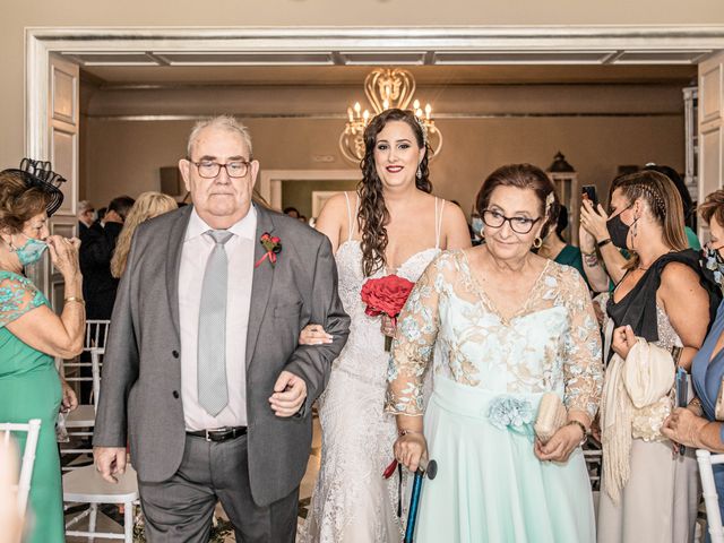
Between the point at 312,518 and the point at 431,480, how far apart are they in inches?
45.2

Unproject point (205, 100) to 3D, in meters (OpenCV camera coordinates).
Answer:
(-2.21, -2.42, 11.45)

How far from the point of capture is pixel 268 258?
2.54 m

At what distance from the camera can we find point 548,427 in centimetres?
231

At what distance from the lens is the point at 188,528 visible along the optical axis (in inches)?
100

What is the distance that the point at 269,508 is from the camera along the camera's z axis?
2.58 m

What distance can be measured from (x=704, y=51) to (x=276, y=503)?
4401mm

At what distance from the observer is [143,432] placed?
247cm

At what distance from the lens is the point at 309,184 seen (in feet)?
39.2

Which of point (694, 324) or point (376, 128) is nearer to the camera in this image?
point (694, 324)

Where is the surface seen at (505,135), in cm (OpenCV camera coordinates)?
(203, -194, 1151)

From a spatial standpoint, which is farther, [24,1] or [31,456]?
[24,1]

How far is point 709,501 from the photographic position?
207 centimetres

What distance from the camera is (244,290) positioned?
2.51 m

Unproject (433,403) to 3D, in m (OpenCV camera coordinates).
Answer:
(0.23, 0.42, 2.59)

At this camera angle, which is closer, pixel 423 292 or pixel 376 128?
pixel 423 292

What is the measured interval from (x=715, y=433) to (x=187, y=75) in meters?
9.37

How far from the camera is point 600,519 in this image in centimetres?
291

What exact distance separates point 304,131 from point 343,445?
8813 mm

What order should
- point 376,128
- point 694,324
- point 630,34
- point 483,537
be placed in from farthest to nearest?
point 630,34 > point 376,128 > point 694,324 > point 483,537

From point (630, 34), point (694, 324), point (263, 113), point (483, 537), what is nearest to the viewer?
point (483, 537)

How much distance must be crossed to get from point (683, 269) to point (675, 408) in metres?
0.51

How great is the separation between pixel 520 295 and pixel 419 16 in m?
3.24
